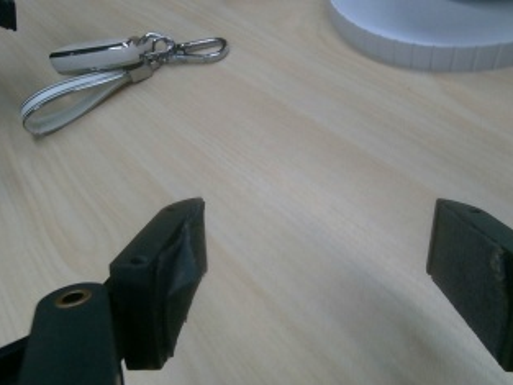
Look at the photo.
### Please, the length of the white key fob? (in centimeters)
7

